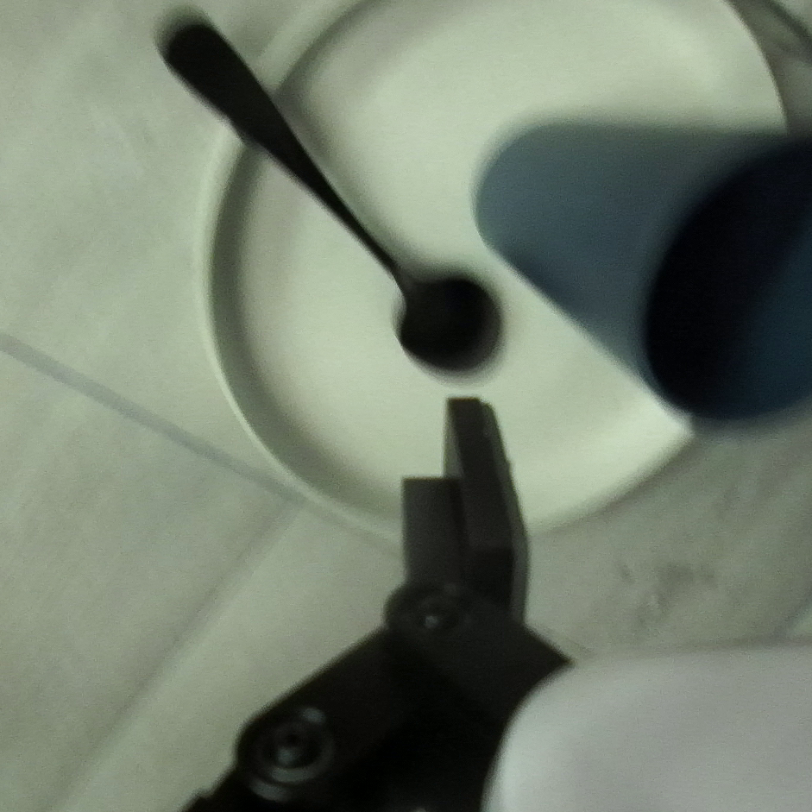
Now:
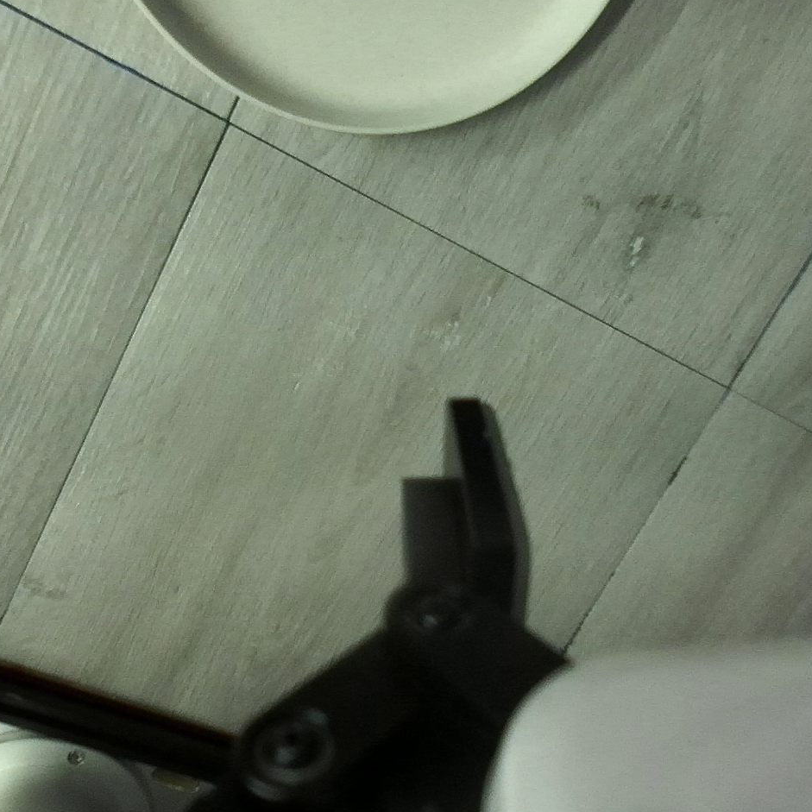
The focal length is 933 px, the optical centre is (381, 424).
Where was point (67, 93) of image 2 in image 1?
[135, 472]
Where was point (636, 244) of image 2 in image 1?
[654, 603]
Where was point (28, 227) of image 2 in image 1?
[67, 591]
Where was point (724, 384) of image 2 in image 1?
hidden
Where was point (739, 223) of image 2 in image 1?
[745, 589]
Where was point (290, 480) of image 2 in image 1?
hidden
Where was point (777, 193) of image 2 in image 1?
[782, 566]
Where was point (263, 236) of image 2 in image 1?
[310, 600]
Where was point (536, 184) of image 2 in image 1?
[577, 556]
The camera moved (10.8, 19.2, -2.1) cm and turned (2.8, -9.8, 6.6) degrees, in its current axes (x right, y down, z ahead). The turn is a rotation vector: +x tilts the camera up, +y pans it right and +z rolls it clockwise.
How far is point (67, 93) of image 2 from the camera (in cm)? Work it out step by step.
Same point in image 1: (135, 472)
Lens distortion: small
Corrected for the turn = (135, 472) rotated by (-2.8, 9.8, -6.6) degrees = (308, 534)
Disparity in y = 534 - 93 = 441 px
Pixels from centre = 534 - 424 = 110 px
Depth = (focal length · move down - pixels from centre · move ahead) / disparity = (933 · 19.2 - 110 · (-2.1)) / 441 = (17913.6 - (-231)) / 441 = 18144.6 / 441 = 41.1 cm
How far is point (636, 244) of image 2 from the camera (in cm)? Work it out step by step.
Same point in image 1: (654, 603)
Lens distortion: small
Corrected for the turn = (654, 603) rotated by (-2.8, 9.8, -6.6) degrees = (866, 620)
Disparity in y = 620 - 244 = 376 px
Pixels from centre = 620 - 424 = 196 px
Depth = (focal length · move down - pixels from centre · move ahead) / disparity = (933 · 19.2 - 196 · (-2.1)) / 376 = (17913.6 - (-411.6)) / 376 = 18325.2 / 376 = 48.7 cm
